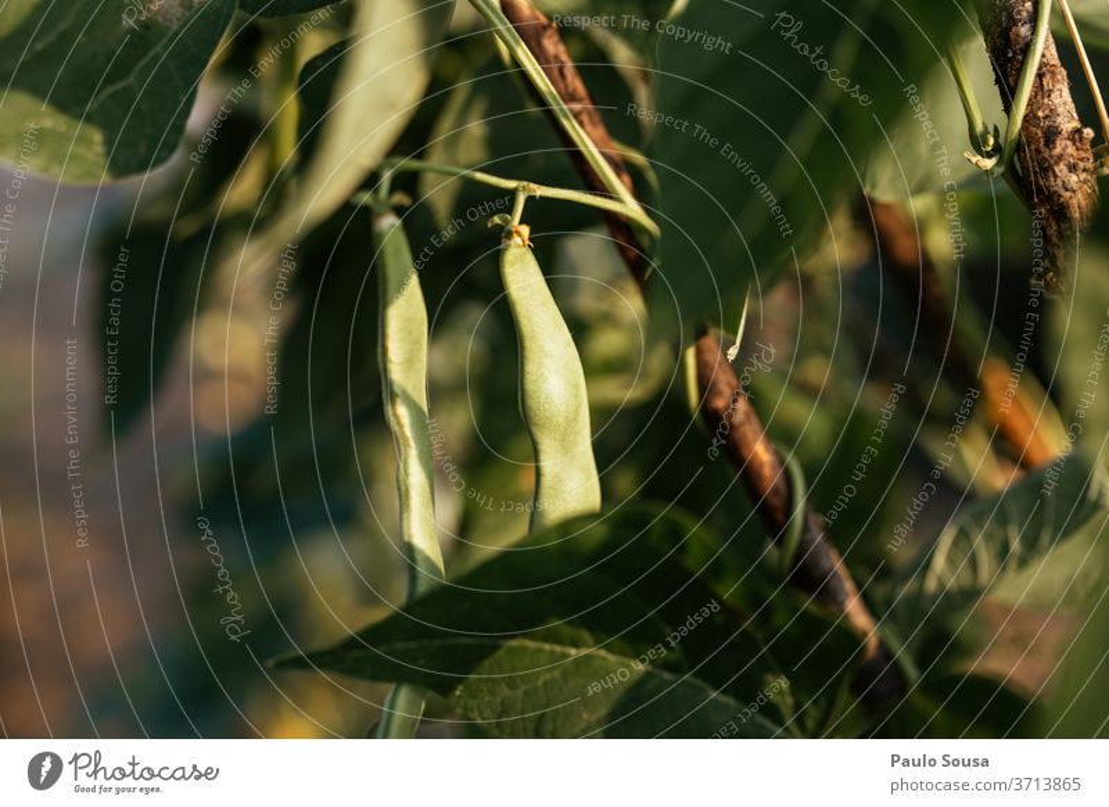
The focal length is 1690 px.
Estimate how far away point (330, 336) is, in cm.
52.3
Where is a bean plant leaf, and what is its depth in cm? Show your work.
Pixel: (574, 637)
Edge pixels: (283, 662), (757, 645)
Size in the image = √((757 − 283)² + (662 − 645)²) = 474 px
Actual size ≈ 10.7 cm
Depth = focal length × actual size / size in the image = 1690 × 10.7 / 474 = 38.1 cm
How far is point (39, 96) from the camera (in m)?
0.395
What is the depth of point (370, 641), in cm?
35.7
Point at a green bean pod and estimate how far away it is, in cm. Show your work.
Pixel: (408, 433)
Edge pixels: (391, 212), (412, 732)
Size in the image = √((412 − 391)² + (732 − 212)²) = 520 px
Actual size ≈ 11.5 cm
Depth = focal length × actual size / size in the image = 1690 × 11.5 / 520 = 37.4 cm
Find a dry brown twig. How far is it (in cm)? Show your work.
Pixel: (947, 339)
Edge pixels: (864, 200), (1041, 466)
Size in the image = √((1041 − 864)² + (466 − 200)²) = 320 px
Actual size ≈ 9.9 cm
Depth = focal length × actual size / size in the image = 1690 × 9.9 / 320 = 52.3 cm
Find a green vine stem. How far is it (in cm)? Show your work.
Pixel: (521, 189)
Edge pixels: (383, 164), (657, 225)
Size in the image = √((657 − 383)² + (225 − 164)²) = 281 px
Actual size ≈ 6.2 cm
Depth = focal length × actual size / size in the image = 1690 × 6.2 / 281 = 37.3 cm
